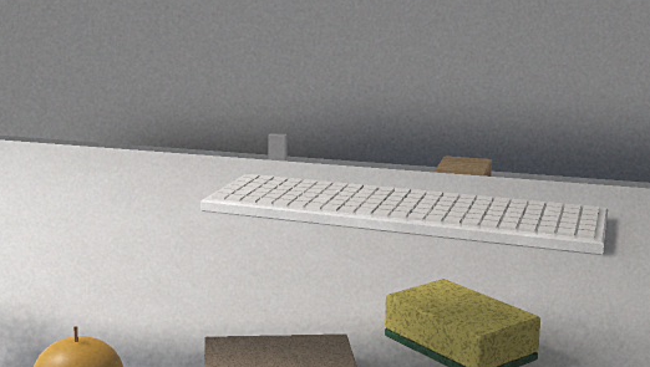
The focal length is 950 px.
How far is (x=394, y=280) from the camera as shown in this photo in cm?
87.9

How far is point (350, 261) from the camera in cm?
92.6

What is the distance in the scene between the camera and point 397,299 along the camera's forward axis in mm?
741

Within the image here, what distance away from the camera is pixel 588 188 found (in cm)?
120.8

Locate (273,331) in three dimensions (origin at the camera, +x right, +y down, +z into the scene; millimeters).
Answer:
(-41, 118, 760)

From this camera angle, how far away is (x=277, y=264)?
0.915 meters

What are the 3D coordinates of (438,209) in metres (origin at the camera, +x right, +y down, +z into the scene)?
(0.123, 0.028, 1.046)

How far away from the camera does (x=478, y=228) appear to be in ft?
3.254

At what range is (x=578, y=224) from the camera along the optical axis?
39.79 inches

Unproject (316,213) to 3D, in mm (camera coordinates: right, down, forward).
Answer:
(-9, 33, 1039)

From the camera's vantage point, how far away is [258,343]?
2.257 ft

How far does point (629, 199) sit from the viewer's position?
3.808ft
